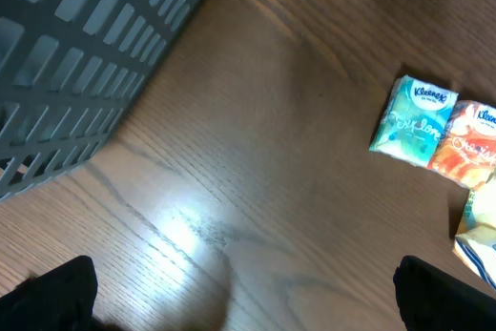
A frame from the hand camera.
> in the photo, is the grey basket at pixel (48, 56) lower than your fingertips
No.
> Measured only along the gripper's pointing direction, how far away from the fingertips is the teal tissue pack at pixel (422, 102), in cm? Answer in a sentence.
To be level with the teal tissue pack at pixel (422, 102), the gripper must still advance 20.8 centimeters.
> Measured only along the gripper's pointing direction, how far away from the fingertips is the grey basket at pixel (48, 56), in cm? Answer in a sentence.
To be level with the grey basket at pixel (48, 56), the gripper must still advance 9.0 centimeters.
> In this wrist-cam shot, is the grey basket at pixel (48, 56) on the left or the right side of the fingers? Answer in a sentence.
To center on the grey basket at pixel (48, 56), the arm must translate left.
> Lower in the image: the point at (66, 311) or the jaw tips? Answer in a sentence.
The point at (66, 311) is lower in the image.
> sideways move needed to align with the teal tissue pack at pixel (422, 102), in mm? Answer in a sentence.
The TCP must translate sideways to align with the teal tissue pack at pixel (422, 102), by 165 millimeters right.
